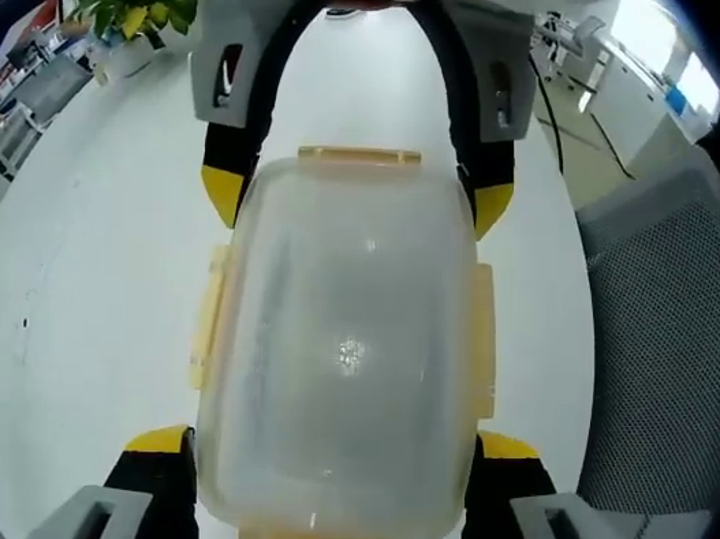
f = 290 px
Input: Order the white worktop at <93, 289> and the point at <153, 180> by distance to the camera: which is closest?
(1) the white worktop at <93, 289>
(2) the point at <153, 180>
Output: 1
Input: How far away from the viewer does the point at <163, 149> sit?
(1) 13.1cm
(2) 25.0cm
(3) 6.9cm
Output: 2
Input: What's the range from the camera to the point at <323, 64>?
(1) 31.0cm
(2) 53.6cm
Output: 1
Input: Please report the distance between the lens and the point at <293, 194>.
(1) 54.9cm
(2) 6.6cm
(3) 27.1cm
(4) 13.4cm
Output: 4
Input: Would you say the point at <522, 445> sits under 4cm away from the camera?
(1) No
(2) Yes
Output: 1
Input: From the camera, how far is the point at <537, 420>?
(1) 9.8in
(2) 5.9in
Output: 2
